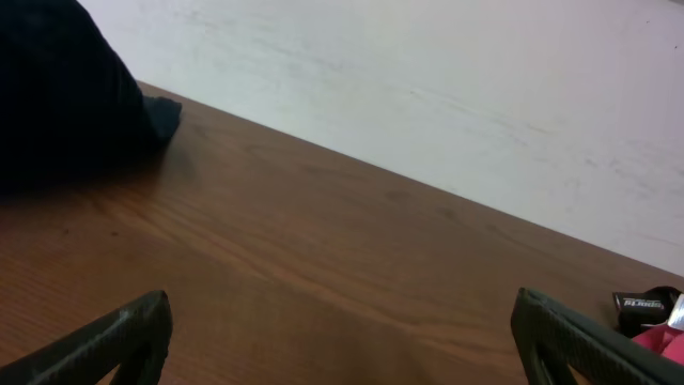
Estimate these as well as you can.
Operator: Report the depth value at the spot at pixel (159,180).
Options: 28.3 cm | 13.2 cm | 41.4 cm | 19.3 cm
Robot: 41.4 cm
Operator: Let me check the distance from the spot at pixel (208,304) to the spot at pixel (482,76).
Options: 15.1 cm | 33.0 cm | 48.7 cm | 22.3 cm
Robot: 48.7 cm
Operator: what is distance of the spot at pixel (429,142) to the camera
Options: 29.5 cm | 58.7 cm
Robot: 58.7 cm
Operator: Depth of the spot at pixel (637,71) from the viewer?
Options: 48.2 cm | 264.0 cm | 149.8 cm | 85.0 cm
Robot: 48.2 cm
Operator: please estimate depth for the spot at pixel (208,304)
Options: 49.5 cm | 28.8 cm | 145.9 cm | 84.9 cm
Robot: 28.8 cm
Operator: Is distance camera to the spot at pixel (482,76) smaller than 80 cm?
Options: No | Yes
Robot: Yes
